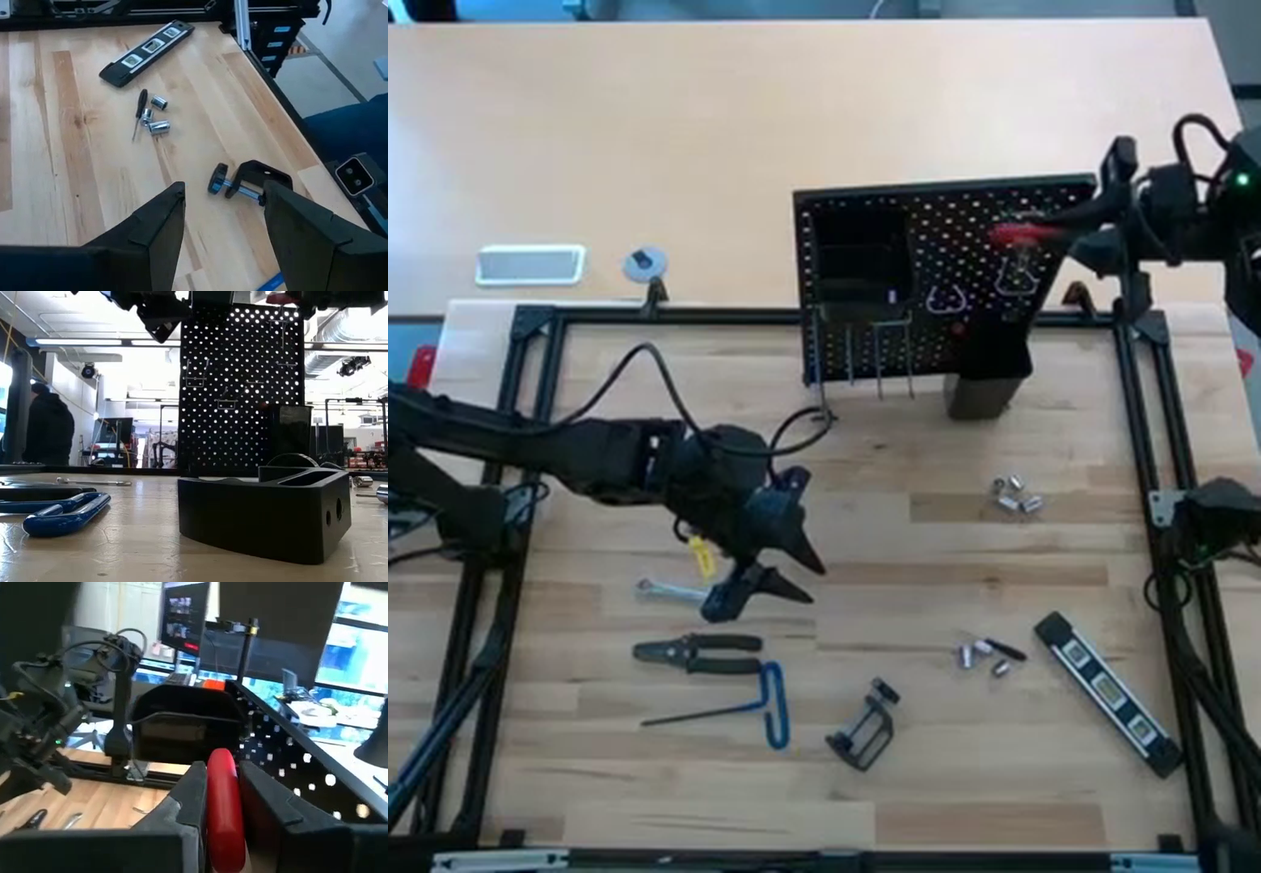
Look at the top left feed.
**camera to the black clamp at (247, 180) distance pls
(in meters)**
Roughly 0.33 meters.

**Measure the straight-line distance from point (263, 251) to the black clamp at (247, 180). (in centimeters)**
That's roughly 9 centimeters.

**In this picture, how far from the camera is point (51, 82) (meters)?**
The depth is 0.40 meters.

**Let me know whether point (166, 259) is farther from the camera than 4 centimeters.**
Yes.

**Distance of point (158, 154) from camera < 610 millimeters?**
Yes.

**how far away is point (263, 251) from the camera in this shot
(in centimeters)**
Estimated at 30 centimeters.

